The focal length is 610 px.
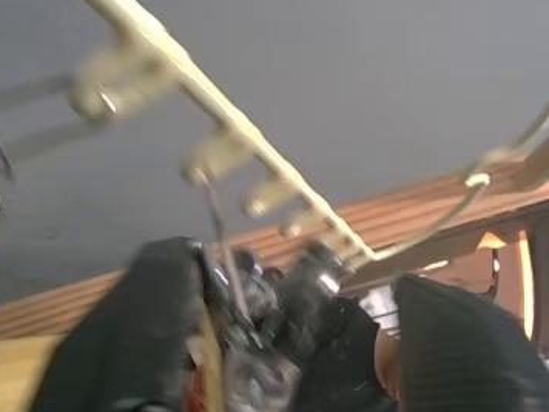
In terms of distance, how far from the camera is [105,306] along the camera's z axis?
76 mm

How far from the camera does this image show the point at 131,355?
69 mm

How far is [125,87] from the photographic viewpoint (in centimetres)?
17.4

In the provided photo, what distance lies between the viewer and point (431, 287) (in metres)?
0.094

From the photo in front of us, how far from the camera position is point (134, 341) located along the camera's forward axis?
71mm

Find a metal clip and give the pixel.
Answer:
(241, 337)

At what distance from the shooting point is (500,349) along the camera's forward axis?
0.077 metres

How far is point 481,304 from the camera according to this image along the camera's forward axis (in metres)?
0.089
